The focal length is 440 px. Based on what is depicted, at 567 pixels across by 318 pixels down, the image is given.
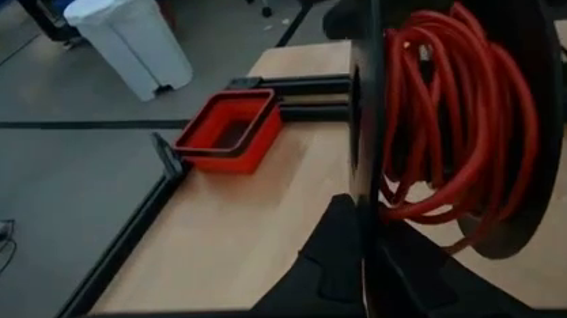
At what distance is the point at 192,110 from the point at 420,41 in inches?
95.28

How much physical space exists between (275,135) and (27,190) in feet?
8.005

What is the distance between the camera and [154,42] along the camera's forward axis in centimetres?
249.0

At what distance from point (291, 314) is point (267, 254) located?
1.415 feet

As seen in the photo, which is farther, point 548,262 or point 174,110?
point 174,110

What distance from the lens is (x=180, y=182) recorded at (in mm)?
605

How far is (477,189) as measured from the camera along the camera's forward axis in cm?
9.7

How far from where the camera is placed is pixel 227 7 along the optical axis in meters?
3.324

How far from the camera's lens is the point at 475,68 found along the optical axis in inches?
3.83

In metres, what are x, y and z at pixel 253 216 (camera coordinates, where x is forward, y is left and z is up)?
(0.507, 0.033, -0.065)

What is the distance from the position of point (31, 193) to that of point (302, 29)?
5.783 feet

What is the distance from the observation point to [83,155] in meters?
2.608

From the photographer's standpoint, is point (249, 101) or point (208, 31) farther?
point (208, 31)

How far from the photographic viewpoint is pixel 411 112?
0.326 feet

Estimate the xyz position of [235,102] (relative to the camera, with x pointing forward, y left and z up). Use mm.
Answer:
(623, 65, 79)

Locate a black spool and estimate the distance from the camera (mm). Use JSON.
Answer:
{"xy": [530, 27], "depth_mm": 95}

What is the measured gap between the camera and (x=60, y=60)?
3.966m

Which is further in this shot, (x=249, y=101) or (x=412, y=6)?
(x=249, y=101)
